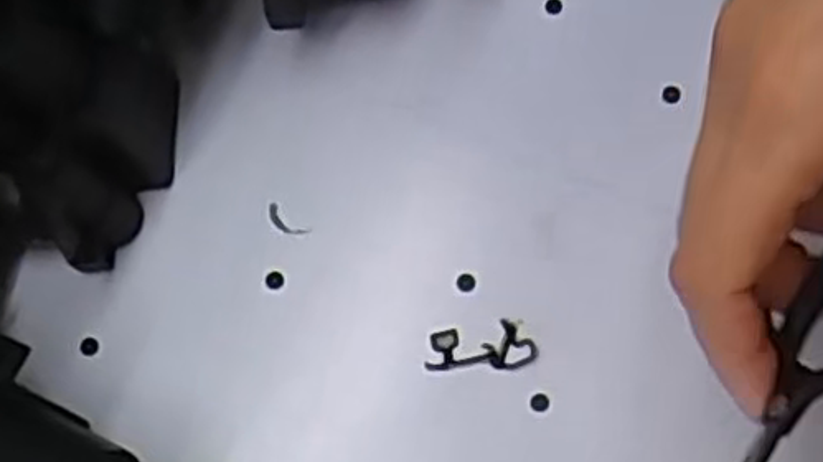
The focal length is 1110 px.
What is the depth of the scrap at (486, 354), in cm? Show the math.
Edges: (429, 346), (537, 344)
Actual span: about 3.0 cm
Apparent span = sqrt((537 - 429)^2 + (346 - 344)^2) = 108 px
Depth = focal length * actual span / apparent span = 1110 * 3.0 / 108 = 30.8 cm
